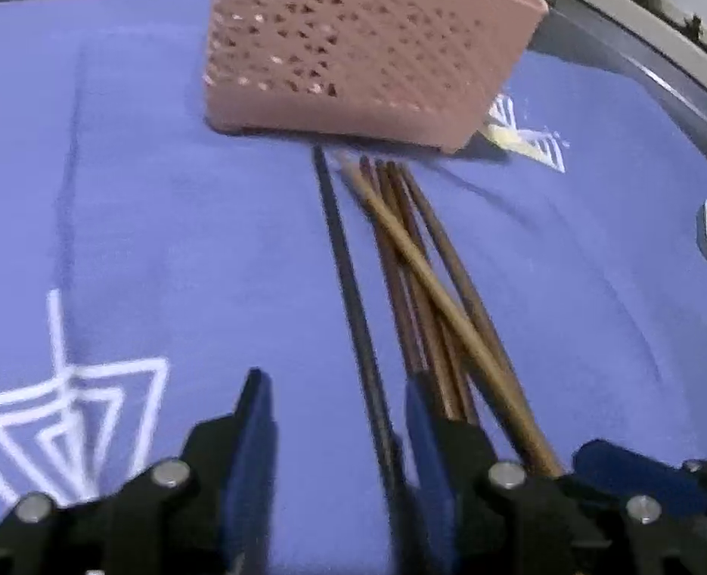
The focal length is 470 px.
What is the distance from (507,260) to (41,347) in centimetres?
20.5

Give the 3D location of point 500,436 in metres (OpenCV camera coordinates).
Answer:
(0.055, 0.055, 0.162)

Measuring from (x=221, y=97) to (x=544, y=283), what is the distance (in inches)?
7.15

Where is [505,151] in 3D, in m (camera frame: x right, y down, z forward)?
(0.101, -0.089, 0.290)

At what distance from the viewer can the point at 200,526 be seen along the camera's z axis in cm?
6.9

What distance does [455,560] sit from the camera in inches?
2.66

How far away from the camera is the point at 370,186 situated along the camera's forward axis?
21.9cm

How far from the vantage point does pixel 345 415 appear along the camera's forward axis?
152mm

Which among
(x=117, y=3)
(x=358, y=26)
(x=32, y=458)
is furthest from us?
(x=117, y=3)

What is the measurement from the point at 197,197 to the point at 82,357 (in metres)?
0.085

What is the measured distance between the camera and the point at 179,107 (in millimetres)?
221

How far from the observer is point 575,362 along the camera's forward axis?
7.75 inches

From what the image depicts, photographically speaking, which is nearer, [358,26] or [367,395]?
[367,395]

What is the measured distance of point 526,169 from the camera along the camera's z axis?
0.931ft

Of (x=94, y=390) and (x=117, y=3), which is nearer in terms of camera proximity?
(x=94, y=390)

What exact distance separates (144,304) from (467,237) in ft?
0.495

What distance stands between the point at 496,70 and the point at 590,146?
0.175 m

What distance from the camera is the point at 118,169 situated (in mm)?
183

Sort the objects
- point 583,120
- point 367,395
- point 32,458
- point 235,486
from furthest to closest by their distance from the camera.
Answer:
point 583,120, point 367,395, point 32,458, point 235,486

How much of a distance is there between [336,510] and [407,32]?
0.199 m

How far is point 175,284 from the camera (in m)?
0.160

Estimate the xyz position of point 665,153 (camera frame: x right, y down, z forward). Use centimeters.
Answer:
(34.9, -14.7, 42.0)
